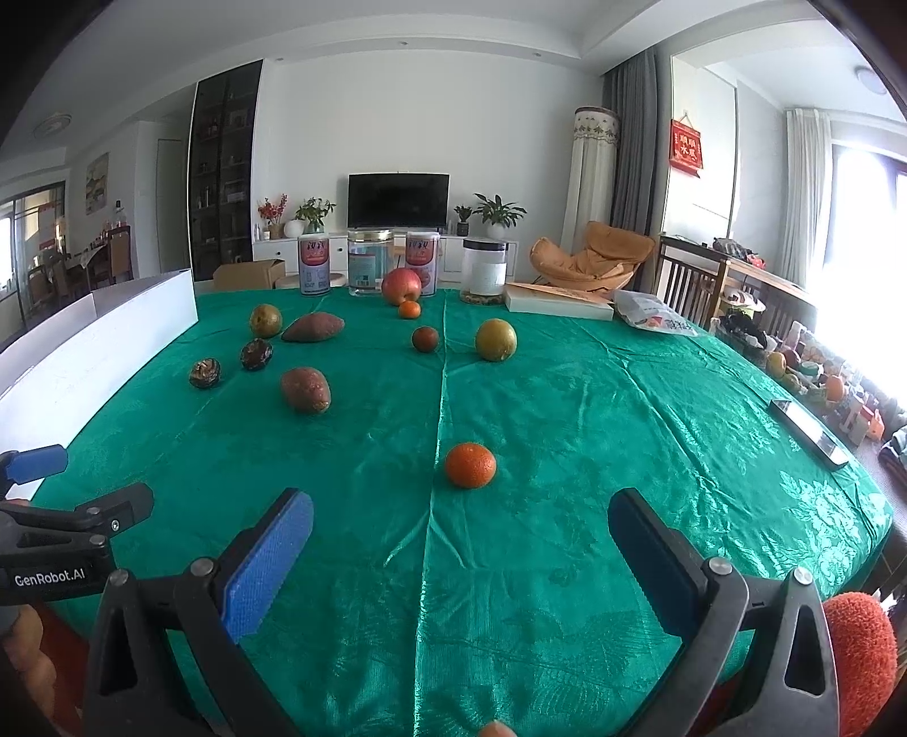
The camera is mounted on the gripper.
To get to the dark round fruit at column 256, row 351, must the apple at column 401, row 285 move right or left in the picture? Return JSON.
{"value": "left"}
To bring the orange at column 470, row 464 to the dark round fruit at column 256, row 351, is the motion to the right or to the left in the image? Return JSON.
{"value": "left"}
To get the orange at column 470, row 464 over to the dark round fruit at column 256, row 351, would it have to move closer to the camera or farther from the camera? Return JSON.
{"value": "farther"}
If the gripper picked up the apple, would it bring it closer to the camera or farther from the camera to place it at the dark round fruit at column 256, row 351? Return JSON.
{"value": "closer"}
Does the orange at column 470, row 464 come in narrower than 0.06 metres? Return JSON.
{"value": true}
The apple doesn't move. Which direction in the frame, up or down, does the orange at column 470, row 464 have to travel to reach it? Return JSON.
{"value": "up"}
